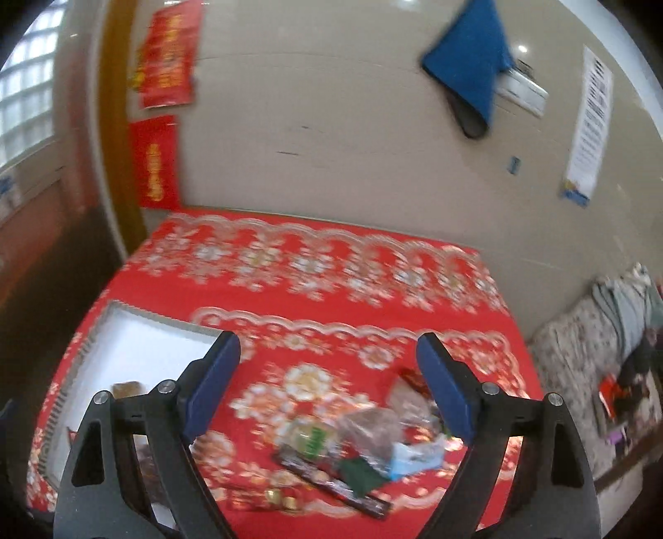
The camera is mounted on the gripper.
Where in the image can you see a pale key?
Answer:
This image doesn't seem to have a pale key in it.
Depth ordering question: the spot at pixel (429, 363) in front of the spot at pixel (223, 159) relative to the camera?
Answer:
yes
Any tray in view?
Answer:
yes
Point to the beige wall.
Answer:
(352, 137)
